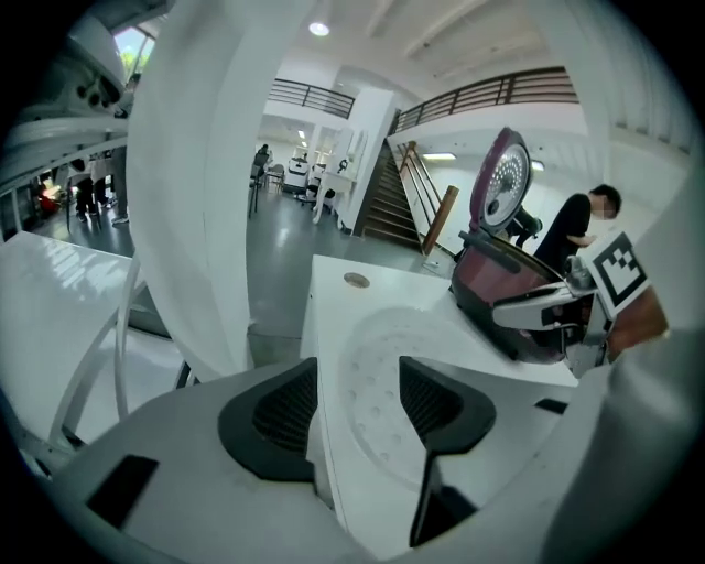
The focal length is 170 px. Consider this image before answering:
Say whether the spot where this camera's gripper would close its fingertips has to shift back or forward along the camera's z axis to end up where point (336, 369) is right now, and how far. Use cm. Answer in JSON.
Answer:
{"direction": "forward", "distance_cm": 6.1}

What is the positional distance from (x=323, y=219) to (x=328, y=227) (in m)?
0.380

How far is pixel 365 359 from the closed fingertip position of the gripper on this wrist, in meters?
0.095

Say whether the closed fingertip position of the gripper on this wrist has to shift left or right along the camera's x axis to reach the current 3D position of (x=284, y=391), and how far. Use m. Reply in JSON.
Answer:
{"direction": "left", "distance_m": 0.038}

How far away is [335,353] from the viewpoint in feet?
0.626

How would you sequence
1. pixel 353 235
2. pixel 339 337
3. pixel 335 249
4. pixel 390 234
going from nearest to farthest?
pixel 339 337
pixel 335 249
pixel 353 235
pixel 390 234

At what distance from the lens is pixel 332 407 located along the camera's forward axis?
0.134 metres

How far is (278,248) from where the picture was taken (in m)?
1.525

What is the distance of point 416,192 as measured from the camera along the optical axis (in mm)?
3234

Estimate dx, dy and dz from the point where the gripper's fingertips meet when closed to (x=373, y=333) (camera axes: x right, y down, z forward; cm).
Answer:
(1.7, 2.7, 12.7)

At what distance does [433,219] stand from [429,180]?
0.983 meters

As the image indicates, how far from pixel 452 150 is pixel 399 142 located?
152.3cm

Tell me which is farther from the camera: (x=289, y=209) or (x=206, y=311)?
(x=289, y=209)

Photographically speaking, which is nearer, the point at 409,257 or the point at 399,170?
the point at 409,257

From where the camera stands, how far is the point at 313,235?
2038mm

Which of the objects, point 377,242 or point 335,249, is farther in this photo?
point 377,242

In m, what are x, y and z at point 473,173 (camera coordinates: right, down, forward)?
(2.642, -2.416, 2.951)

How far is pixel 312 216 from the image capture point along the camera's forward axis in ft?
8.786

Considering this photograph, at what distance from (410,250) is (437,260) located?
62.2 cm

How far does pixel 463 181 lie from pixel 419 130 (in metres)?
1.642

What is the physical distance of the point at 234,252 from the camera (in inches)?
16.38

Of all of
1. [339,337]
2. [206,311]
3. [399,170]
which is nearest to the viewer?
[339,337]

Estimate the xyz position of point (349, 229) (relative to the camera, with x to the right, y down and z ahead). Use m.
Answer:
(-0.109, -0.721, 2.353)

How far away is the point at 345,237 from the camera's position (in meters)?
2.297

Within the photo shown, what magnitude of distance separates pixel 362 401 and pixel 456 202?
453.0 cm

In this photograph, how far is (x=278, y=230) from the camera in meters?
1.851

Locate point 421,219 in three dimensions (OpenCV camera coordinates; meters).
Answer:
(1.286, -1.195, 3.109)
